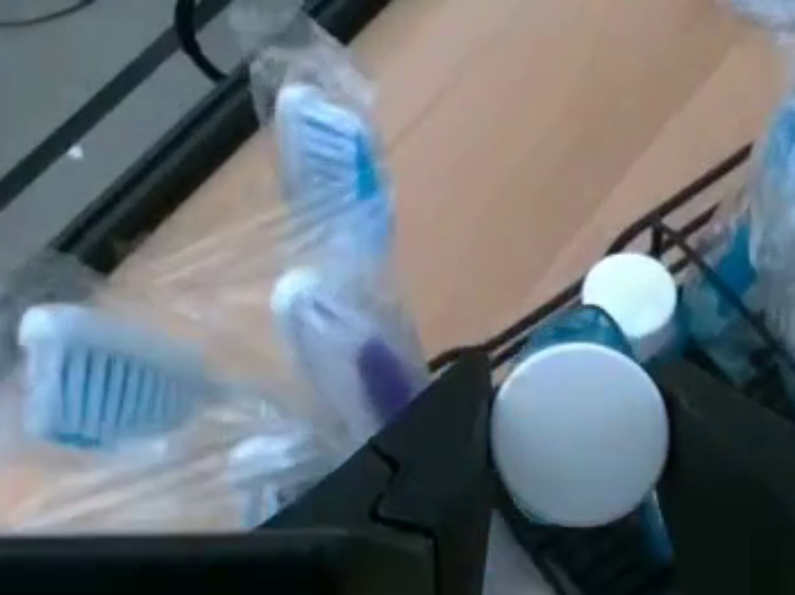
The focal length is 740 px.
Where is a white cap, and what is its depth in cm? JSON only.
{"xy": [578, 418], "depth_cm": 8.9}
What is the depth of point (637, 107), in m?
0.32
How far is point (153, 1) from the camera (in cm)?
167.9
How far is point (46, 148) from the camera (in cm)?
152.4
